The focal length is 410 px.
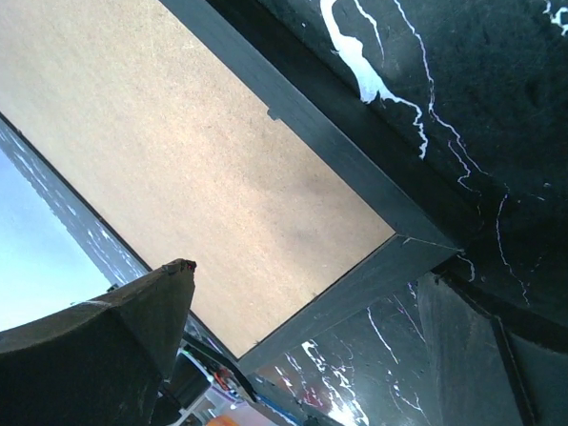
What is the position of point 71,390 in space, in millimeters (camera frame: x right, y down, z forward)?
(-39, 33, 80)

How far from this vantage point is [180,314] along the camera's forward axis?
0.139 m

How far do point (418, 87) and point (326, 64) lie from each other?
31 mm

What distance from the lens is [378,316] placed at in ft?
0.617

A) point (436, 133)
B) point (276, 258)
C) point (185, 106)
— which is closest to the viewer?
point (436, 133)

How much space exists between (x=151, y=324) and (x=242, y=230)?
10.6 cm

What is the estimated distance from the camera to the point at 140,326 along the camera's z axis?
108 millimetres

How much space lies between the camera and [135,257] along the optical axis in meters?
0.448

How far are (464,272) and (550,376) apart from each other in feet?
0.255

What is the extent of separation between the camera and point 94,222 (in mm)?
512

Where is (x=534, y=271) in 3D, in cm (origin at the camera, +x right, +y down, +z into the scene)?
(7.4, 1.7, 11.4)

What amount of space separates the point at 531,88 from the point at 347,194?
0.068 m

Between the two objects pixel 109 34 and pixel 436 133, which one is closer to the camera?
pixel 436 133

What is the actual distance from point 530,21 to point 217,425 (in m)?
0.900

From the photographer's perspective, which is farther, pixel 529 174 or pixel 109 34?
pixel 109 34

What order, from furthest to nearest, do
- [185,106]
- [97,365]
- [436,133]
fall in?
1. [185,106]
2. [436,133]
3. [97,365]

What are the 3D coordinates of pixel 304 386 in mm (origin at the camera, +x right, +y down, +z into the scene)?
(18, 144, 339)

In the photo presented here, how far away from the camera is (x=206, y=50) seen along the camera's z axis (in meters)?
0.148

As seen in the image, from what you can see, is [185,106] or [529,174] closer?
[529,174]

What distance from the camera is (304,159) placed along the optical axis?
0.148 m

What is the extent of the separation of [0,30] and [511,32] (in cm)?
32.3

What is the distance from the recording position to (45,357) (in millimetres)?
73

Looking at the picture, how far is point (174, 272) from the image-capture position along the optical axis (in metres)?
0.133
